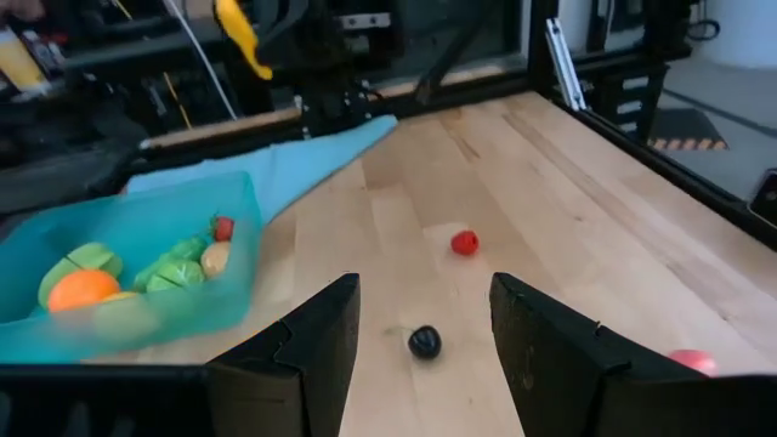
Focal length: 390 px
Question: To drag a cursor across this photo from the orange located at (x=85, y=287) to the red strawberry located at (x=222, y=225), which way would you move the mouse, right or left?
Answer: right

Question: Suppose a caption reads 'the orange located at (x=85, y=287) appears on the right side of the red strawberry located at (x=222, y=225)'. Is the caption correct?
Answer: no

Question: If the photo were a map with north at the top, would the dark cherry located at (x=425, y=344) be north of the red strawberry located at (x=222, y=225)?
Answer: no

